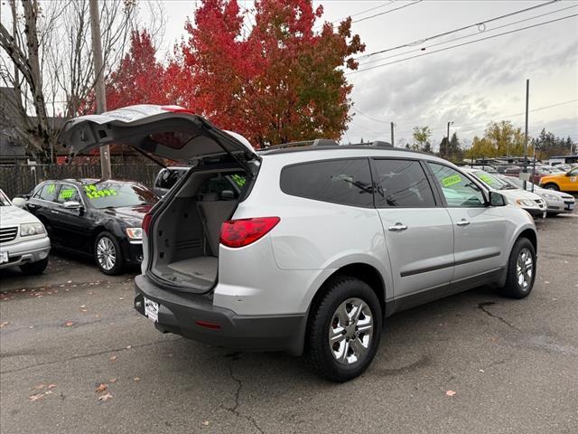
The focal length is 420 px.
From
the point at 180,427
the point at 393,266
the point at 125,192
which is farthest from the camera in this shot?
the point at 125,192

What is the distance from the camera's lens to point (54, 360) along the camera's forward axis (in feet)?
12.7

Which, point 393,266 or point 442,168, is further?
point 442,168

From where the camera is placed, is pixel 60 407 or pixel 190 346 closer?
pixel 60 407

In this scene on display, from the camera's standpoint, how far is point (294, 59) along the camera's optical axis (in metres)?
11.1

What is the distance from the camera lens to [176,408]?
9.81 feet

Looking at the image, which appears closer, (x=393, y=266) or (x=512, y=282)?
(x=393, y=266)

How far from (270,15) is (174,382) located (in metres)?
10.3

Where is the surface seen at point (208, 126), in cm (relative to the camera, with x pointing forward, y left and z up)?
(280, 53, 60)

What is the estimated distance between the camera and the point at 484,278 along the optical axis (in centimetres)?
455

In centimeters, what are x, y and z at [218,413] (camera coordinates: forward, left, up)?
(291, 49, -135)

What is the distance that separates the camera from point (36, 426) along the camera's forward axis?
2.86 m

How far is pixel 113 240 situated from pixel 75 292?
0.98 metres

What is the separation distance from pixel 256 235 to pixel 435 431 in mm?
1658

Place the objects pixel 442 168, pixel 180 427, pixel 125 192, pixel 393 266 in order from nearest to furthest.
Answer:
1. pixel 180 427
2. pixel 393 266
3. pixel 442 168
4. pixel 125 192

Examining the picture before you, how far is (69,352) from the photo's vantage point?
4012 millimetres

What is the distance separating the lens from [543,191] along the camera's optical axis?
530 inches

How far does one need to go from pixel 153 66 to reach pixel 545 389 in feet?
50.2

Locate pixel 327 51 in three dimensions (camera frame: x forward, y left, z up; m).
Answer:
(11.28, -1.02, 4.38)

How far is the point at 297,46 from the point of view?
1131 centimetres

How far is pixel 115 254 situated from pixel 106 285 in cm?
53

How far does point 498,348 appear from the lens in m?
3.78

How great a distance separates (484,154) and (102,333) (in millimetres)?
78589
